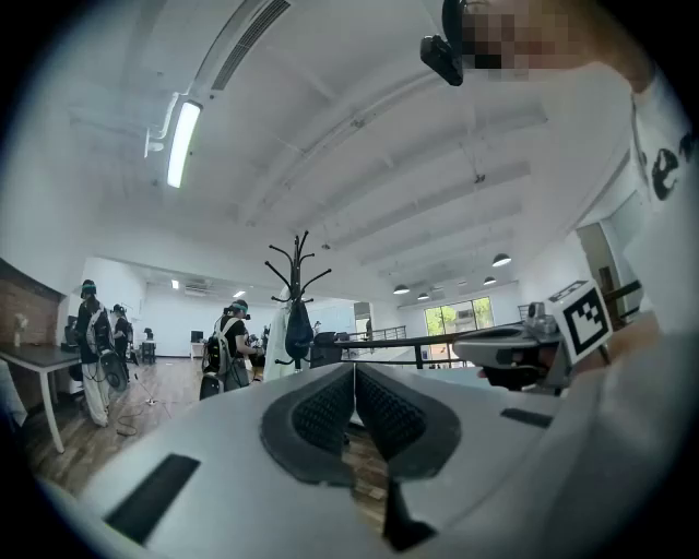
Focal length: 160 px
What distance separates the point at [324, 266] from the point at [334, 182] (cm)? 234.0
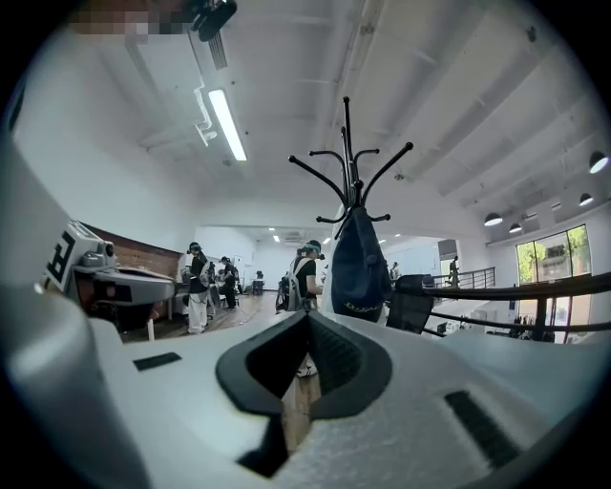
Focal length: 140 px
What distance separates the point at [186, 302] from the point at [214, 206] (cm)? 219.1
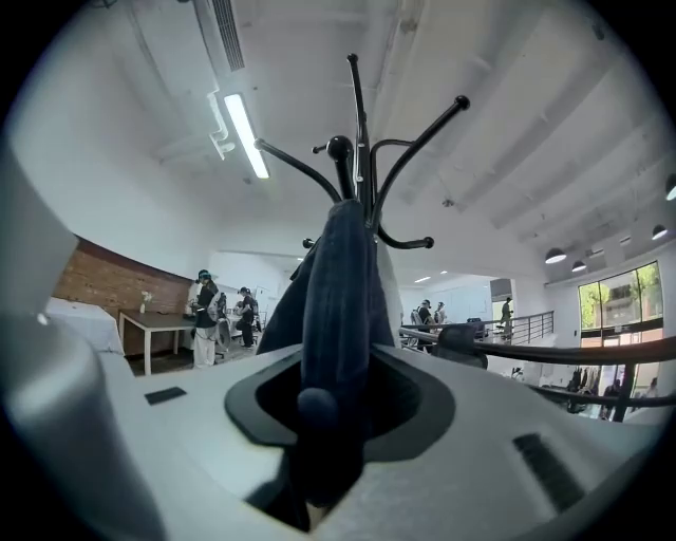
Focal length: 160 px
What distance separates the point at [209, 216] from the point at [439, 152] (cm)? 427.8
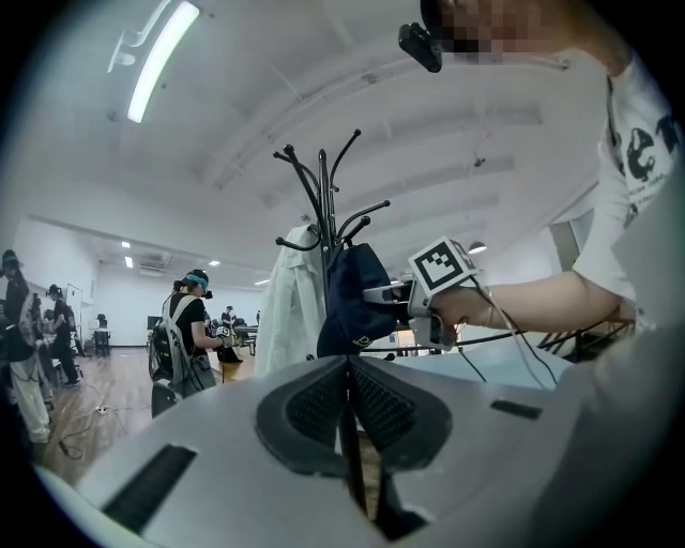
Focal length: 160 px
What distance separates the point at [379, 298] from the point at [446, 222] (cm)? 490.7
